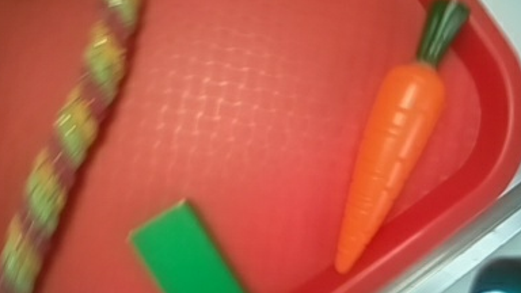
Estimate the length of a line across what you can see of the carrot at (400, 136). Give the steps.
Physical span ≈ 2.6 cm
Edges: (367, 124), (425, 146)
Apparent span = √((425 − 367)² + (146 − 124)²) = 62 px
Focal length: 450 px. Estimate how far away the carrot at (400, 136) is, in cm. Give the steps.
Depth = focal length × physical span / apparent span = 450 × 2.6 / 62 = 18.9 cm
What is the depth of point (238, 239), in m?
0.206
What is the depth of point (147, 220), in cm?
20.4
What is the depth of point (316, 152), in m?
0.211
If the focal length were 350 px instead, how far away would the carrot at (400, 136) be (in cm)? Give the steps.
Depth = focal length × physical span / apparent span = 350 × 2.6 / 62 = 14.7 cm
